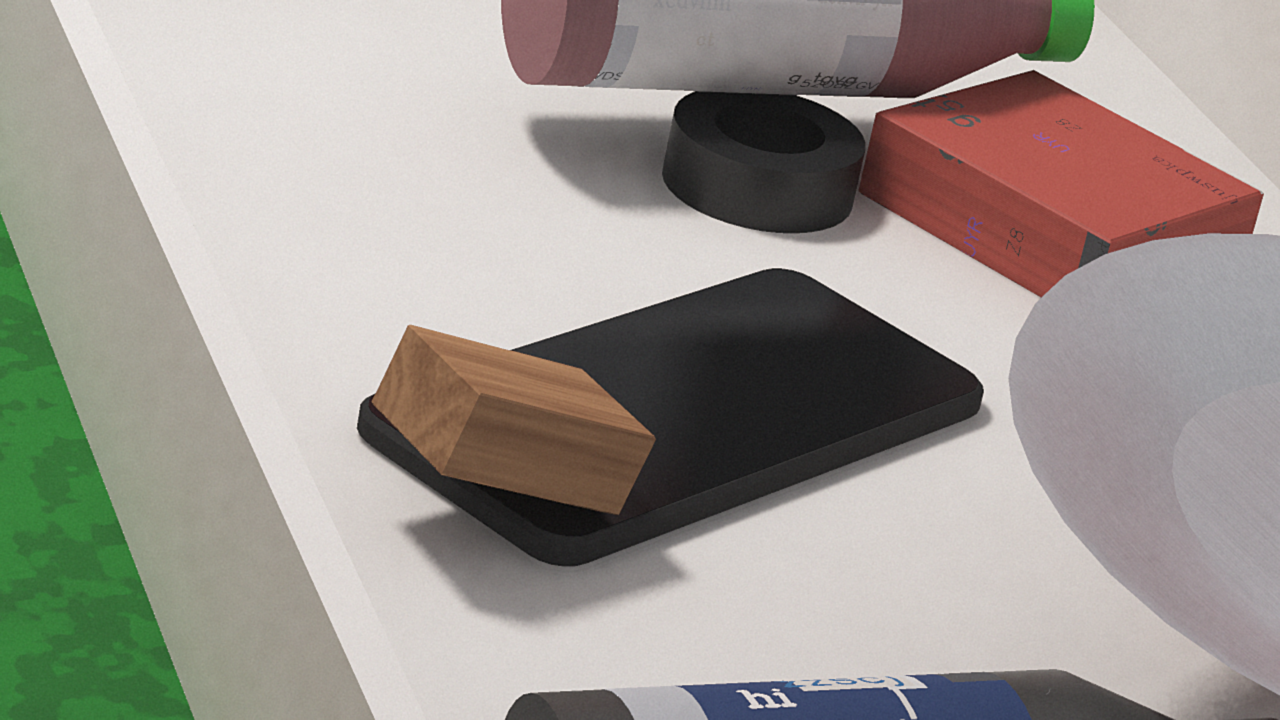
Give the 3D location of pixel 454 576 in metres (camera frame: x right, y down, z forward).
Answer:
(-0.042, 0.049, 0.841)

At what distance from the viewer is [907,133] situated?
3.417 feet

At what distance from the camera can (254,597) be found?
0.733m

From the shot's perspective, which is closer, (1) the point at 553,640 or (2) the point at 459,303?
(1) the point at 553,640

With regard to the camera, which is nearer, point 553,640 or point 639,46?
point 553,640

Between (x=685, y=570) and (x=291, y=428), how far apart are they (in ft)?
0.339

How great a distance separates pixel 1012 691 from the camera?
2.414 feet

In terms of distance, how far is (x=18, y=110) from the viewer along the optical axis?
94.3 cm

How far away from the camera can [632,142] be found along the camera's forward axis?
1.065 m

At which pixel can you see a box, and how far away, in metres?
(1043, 179), 1.026 metres

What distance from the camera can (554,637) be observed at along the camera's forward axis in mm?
826

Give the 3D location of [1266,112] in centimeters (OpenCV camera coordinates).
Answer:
(19.1, -7.5, 112.2)

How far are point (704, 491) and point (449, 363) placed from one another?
80 mm

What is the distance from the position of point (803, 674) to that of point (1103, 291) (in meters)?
0.111

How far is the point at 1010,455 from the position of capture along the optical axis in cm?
93.8

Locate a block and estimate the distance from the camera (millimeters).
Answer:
[512,420], 829 millimeters

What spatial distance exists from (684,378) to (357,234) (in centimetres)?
11.0

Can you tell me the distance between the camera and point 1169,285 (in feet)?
2.800

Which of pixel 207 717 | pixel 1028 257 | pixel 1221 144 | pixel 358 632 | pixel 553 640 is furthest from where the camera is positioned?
pixel 1221 144
